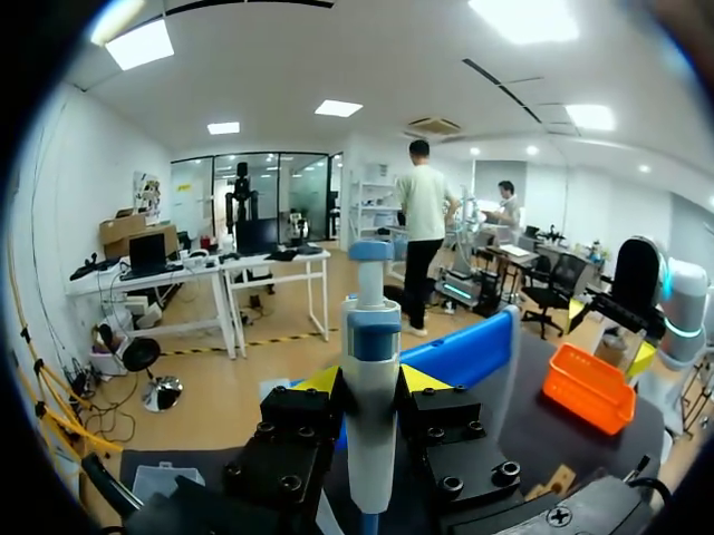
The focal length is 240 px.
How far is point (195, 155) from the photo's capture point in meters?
3.751

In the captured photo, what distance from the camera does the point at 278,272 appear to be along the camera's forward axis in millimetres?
3426

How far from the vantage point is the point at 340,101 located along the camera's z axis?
8.792ft

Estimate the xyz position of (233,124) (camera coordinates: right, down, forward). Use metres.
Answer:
(-2.329, -2.678, 2.969)

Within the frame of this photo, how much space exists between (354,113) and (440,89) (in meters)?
1.597

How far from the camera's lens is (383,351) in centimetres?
8.9

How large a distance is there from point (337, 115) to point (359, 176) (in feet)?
4.731

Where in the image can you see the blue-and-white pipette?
(370, 436)

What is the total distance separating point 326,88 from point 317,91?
0.159 m

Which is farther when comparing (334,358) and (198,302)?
(198,302)

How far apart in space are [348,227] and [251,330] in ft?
11.005

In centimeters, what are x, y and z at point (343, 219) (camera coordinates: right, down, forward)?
(-52.9, -125.9, 490.4)

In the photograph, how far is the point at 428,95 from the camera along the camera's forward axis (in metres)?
2.292

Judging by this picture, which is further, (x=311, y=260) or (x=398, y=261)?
(x=398, y=261)

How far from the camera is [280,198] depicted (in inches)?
202.86

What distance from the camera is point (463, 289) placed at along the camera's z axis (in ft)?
8.389

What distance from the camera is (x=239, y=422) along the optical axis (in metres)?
1.031

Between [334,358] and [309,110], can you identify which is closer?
[334,358]
